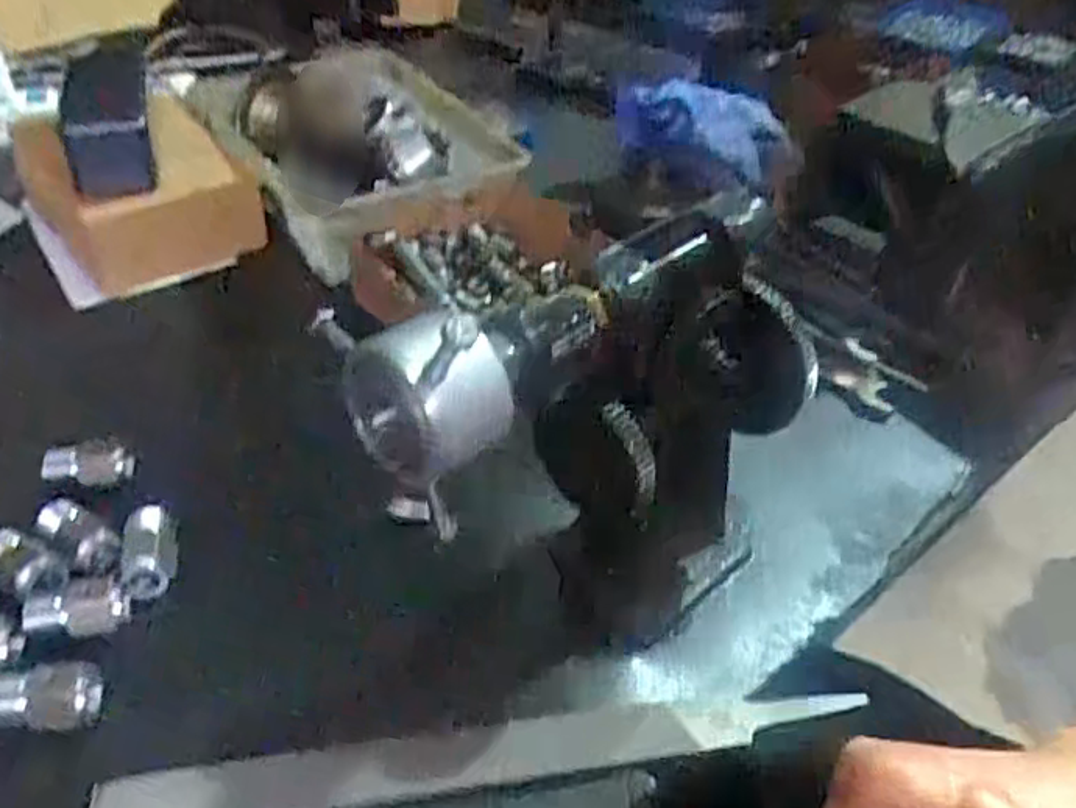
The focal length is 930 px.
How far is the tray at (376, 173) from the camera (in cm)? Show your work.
Endpoints: (195, 80), (347, 278)
True size ~ 18.5 cm
Size in pixels = sqrt((347 - 195)**2 + (278 - 80)**2) = 250 px
Depth = focal length * true size / size in pixels = 930 * 18.5 / 250 = 68.8 cm
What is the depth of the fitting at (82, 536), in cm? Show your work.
Endpoints: (45, 503), (113, 569)
True size ~ 4.4 cm
Size in pixels = sqrt((113 - 45)**2 + (569 - 503)**2) = 95 px
Depth = focal length * true size / size in pixels = 930 * 4.4 / 95 = 43.1 cm
